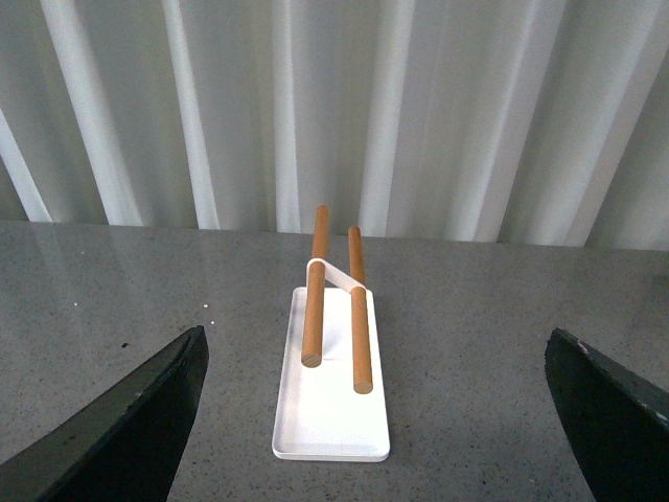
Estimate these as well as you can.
Which object, the point at (237, 226) or the point at (379, 126), has more distance to the camera?
point at (237, 226)
Guess how far the point at (51, 346) is from the lens. Answer in millimeters.
481
How far back from the lens is the point at (310, 456)? Answer in millimeters.
369
The point at (182, 394) is how far from the camera? Answer in millimeters.
86
